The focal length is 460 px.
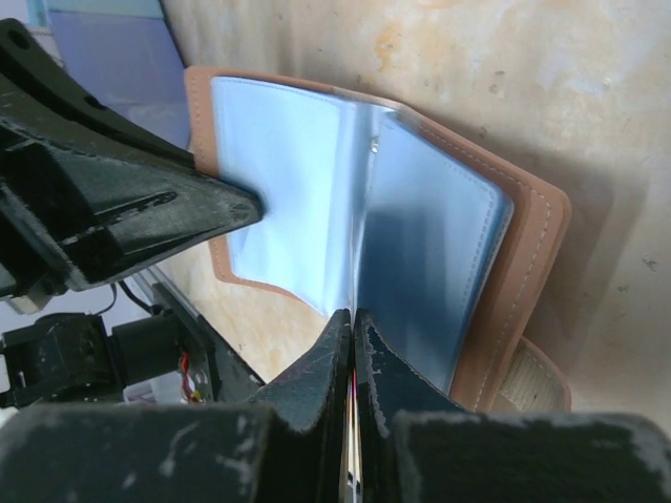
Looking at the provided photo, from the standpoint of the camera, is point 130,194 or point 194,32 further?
point 194,32

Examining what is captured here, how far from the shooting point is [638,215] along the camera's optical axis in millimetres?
95

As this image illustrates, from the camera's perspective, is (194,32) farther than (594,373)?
Yes

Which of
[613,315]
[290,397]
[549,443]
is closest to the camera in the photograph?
[549,443]

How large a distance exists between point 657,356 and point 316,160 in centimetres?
12.3

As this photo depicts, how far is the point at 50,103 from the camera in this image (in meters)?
0.185

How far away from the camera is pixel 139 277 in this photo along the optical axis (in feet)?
2.075

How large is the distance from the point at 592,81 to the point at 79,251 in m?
0.191

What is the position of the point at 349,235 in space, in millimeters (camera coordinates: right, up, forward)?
(5, 6, 174)

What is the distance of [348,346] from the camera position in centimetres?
10.9

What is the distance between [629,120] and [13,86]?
0.648 feet

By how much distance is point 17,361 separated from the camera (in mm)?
399

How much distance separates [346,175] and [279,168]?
3.1 centimetres

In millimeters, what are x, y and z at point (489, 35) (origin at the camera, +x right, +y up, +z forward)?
(41, 57, 117)

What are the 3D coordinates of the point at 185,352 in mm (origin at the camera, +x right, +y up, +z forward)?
(-152, -103, 471)

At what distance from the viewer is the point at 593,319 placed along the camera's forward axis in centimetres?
10.8

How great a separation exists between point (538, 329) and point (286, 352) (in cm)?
18.8

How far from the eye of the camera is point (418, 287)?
13.7cm

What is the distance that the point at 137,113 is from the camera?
29.7 cm

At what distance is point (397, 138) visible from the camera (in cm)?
13.5

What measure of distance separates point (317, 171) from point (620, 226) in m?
0.105

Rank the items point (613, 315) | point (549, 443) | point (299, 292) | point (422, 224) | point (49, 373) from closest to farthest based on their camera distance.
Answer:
1. point (549, 443)
2. point (613, 315)
3. point (422, 224)
4. point (299, 292)
5. point (49, 373)

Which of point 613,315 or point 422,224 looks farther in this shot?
point 422,224
